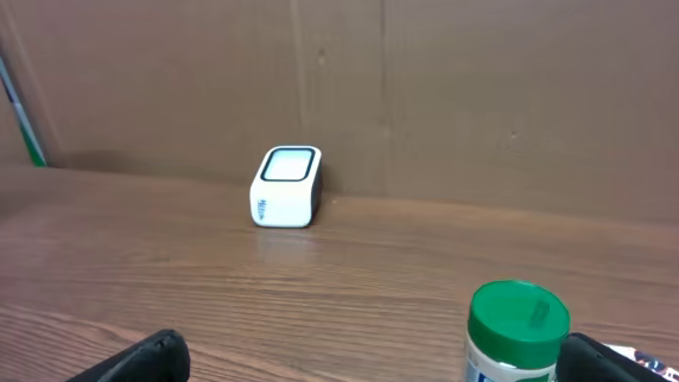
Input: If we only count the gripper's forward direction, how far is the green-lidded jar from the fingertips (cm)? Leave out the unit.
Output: 13.0
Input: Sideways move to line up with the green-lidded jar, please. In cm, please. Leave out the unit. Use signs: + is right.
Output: 9.5
